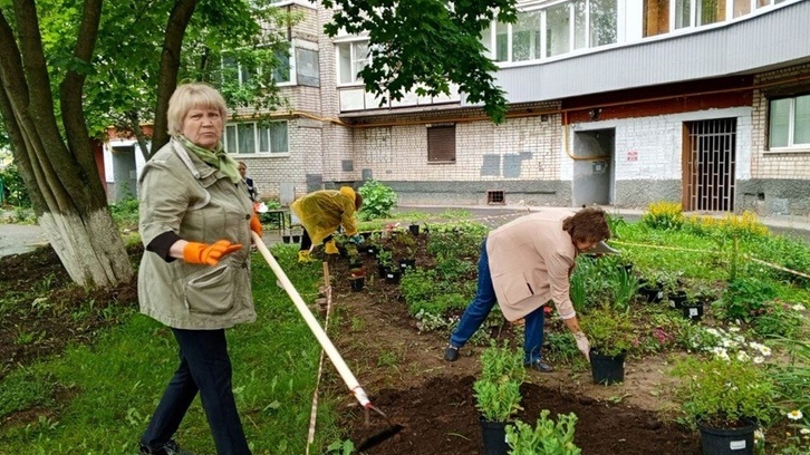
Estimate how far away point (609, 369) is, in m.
4.266
